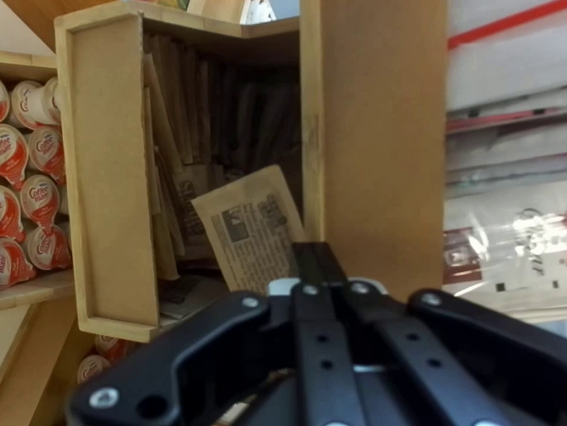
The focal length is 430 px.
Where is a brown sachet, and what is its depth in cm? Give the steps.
Location: (246, 218)
Opposite edges: (214, 252), (299, 216)
Span in pixels = √((299 − 214)² + (252 − 216)²) = 92 px
Physical span ≈ 4.0 cm
Distance from the camera = focal length × physical span / span in pixels = 430 × 4.0 / 92 = 18.7 cm
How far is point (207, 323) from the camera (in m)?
0.110
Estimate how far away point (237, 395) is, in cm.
11.7
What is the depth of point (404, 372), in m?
0.088
